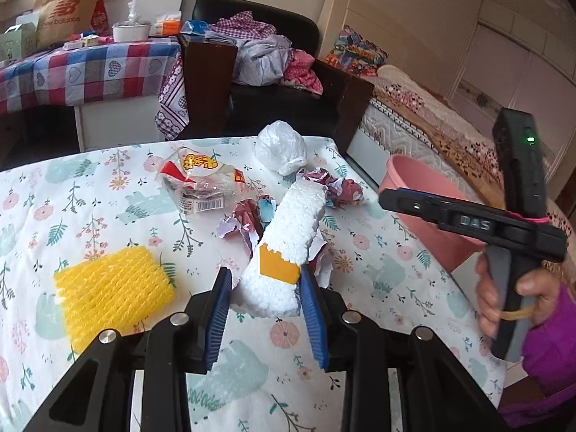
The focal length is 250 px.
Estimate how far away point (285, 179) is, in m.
0.297
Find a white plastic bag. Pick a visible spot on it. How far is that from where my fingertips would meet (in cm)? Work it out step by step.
Where the fingertips would meet: at (266, 275), depth ≈ 13.1 cm
White plastic bag: at (280, 147), depth ≈ 27.1 cm
Ahead = object depth - fingertip depth = 27.1 - 13.1 = 14.0 cm
Right of the fingertips ≈ 1.6 cm
Down from the fingertips ≈ -10.8 cm
Distance = sqrt(ahead^2 + right^2 + down^2) = sqrt(14.0^2 + 1.6^2 + (-10.8)^2) = 17.8 cm
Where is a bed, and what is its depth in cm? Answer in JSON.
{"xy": [447, 121], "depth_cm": 98.5}
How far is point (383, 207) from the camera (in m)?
0.202
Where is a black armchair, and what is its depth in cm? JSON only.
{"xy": [275, 108], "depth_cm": 93.4}
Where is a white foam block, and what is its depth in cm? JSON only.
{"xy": [290, 244], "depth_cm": 12.8}
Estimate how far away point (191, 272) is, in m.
0.177
